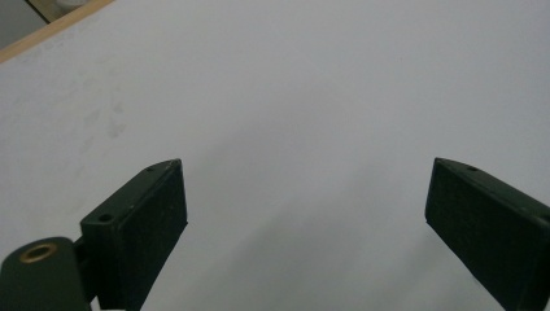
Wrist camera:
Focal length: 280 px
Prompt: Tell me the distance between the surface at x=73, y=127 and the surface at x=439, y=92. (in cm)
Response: around 24.9cm

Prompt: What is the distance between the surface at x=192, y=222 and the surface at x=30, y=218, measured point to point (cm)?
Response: around 11.0cm

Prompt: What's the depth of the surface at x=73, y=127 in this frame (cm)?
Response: around 20.8cm

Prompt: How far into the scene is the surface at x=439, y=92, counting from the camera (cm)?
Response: around 15.9cm

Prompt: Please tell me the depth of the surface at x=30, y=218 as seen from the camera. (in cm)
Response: around 17.3cm

